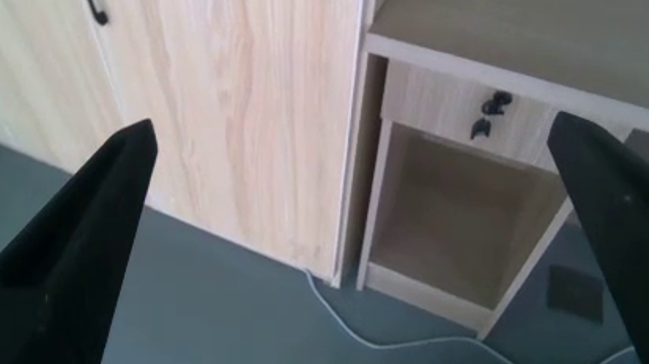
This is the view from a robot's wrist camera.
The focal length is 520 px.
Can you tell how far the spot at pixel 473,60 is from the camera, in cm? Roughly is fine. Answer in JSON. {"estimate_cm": 59}
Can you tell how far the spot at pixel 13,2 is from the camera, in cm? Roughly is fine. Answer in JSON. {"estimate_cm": 84}
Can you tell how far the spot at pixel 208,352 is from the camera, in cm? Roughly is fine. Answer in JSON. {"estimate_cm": 109}
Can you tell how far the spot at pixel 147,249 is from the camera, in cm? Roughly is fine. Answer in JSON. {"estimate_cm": 121}
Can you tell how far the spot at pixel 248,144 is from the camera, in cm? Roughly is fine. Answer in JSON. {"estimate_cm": 86}
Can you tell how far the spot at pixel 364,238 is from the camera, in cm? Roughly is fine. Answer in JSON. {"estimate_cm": 107}
